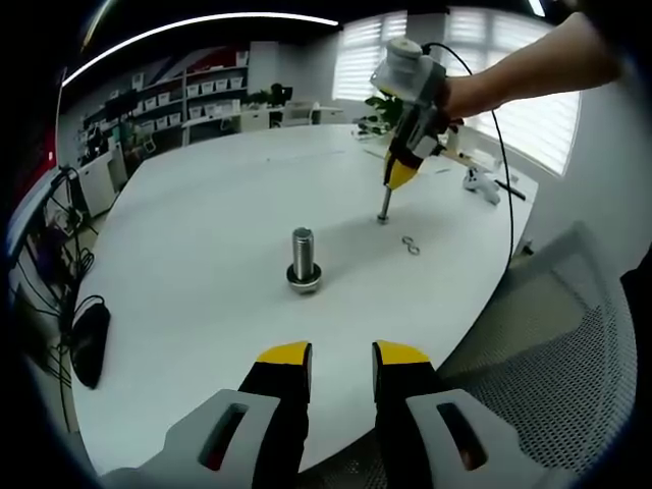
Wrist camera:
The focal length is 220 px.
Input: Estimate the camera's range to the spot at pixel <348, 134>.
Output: The spot at pixel <348, 134> appears at a camera distance of 94.9cm.
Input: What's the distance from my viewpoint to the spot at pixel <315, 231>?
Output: The estimated depth of the spot at pixel <315, 231> from the camera is 30.6cm.
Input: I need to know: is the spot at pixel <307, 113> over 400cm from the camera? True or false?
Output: False.
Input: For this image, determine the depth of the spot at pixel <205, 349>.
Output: The camera is separated from the spot at pixel <205, 349> by 15.6cm.
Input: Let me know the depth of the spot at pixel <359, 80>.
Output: The z-distance from the camera to the spot at pixel <359, 80> is 335.2cm.
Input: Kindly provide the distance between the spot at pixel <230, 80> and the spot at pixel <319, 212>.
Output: A straight line from the spot at pixel <230, 80> to the spot at pixel <319, 212> would be 596.4cm long.
